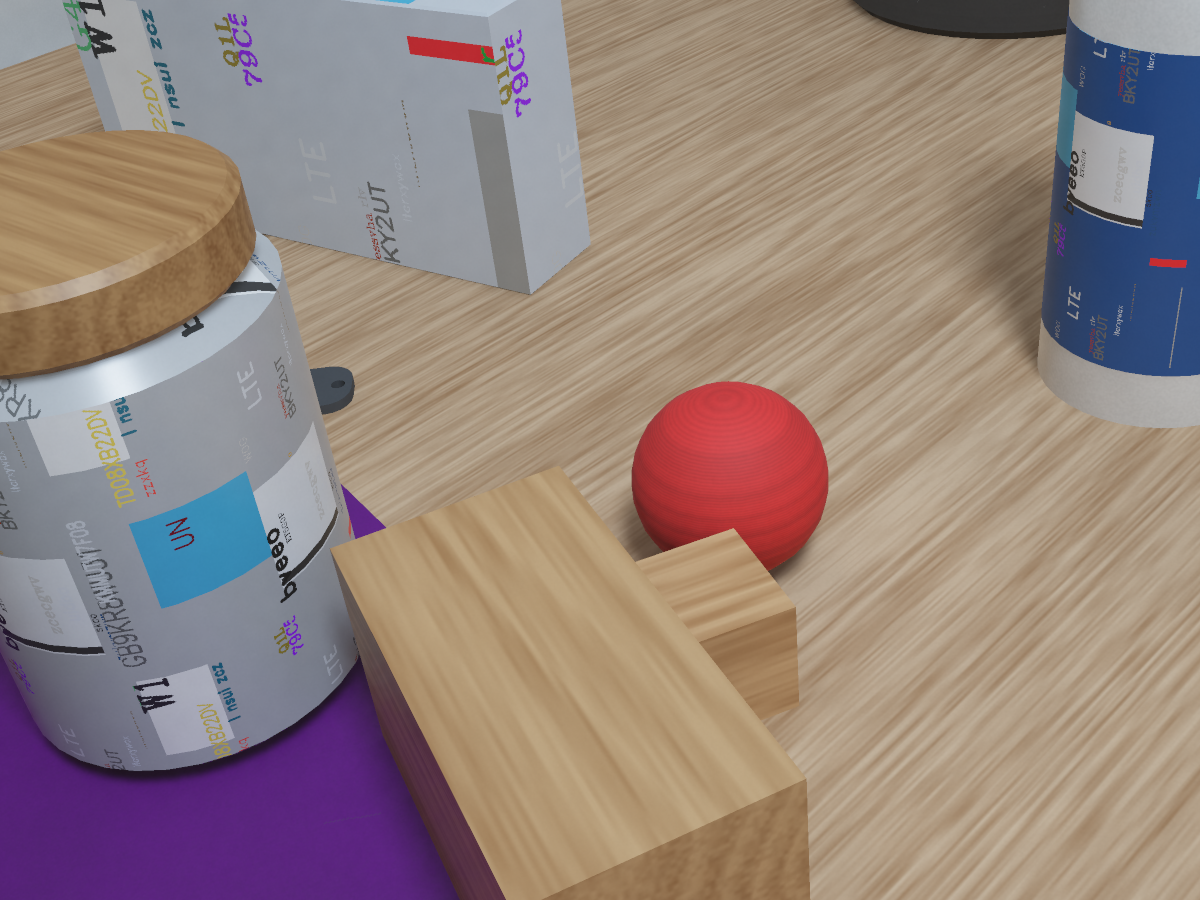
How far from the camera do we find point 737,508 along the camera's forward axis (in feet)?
0.94

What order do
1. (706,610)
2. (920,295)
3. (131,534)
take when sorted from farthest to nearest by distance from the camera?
(920,295), (706,610), (131,534)

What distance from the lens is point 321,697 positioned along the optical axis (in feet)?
0.94

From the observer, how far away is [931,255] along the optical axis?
0.42 m

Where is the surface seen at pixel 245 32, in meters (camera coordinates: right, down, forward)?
(-0.108, -0.127, 0.430)

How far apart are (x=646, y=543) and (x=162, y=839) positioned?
122 mm

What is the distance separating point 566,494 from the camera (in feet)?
0.86

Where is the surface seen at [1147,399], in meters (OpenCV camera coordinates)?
(0.131, -0.012, 0.338)

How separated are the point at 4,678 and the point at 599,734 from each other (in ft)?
0.54

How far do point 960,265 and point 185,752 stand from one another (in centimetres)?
25.9

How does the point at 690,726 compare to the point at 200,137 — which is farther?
the point at 200,137

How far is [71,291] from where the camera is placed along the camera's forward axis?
0.728ft

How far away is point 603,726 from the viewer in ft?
0.71

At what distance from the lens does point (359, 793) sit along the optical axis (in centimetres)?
27.5

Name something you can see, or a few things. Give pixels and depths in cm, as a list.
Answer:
- ball [731, 471]: 28.7 cm

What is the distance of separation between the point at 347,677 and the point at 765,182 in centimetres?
24.6

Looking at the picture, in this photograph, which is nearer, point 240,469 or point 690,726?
point 690,726

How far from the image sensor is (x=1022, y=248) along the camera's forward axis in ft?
1.37
